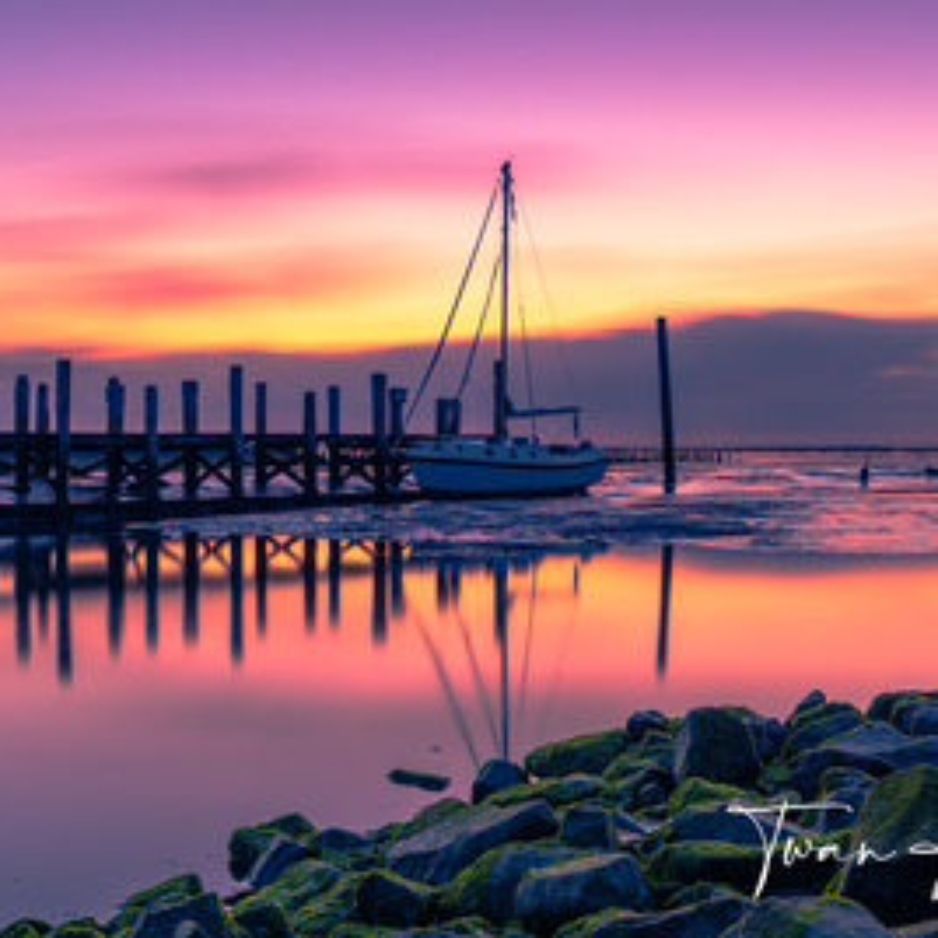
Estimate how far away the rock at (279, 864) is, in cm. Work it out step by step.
Endpoints: (247, 883), (304, 843)
True size ≈ 39.3 cm
Size in pixels = √((304 − 247)² + (883 − 843)²) = 70 px
Focal length ≈ 1210 px
Depth = focal length × true size / size in pixels = 1210 × 39.3 / 70 = 679.3 cm
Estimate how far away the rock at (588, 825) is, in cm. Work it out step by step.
Endpoints: (560, 829), (617, 829)
True size ≈ 29.3 cm
Size in pixels = 617 − 560 = 57 px
Depth = focal length × true size / size in pixels = 1210 × 29.3 / 57 = 622.0 cm
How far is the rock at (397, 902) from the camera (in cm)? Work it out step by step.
Endpoints: (352, 899), (432, 899)
True size ≈ 37.6 cm
Size in pixels = 432 − 352 = 80 px
Depth = focal length × true size / size in pixels = 1210 × 37.6 / 80 = 568.7 cm
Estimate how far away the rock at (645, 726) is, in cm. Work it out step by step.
Endpoints: (625, 730), (671, 718)
True size ≈ 37.1 cm
Size in pixels = √((671 − 625)² + (730 − 718)²) = 48 px
Depth = focal length × true size / size in pixels = 1210 × 37.1 / 48 = 935.2 cm
